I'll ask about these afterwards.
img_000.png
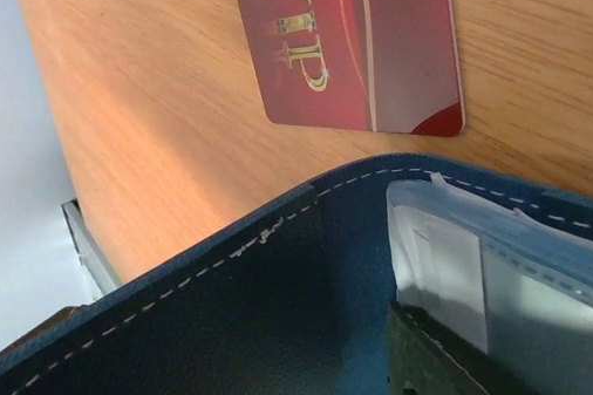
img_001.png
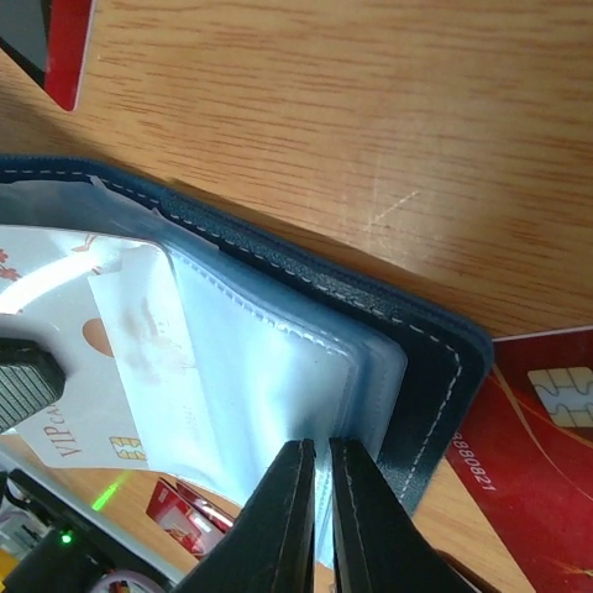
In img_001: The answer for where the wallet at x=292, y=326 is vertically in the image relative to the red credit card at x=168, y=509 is up.
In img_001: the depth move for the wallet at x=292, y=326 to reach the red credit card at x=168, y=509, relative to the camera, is farther
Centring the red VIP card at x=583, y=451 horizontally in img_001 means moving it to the left.
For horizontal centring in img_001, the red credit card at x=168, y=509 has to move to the right.
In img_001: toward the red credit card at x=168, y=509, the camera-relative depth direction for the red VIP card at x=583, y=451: farther
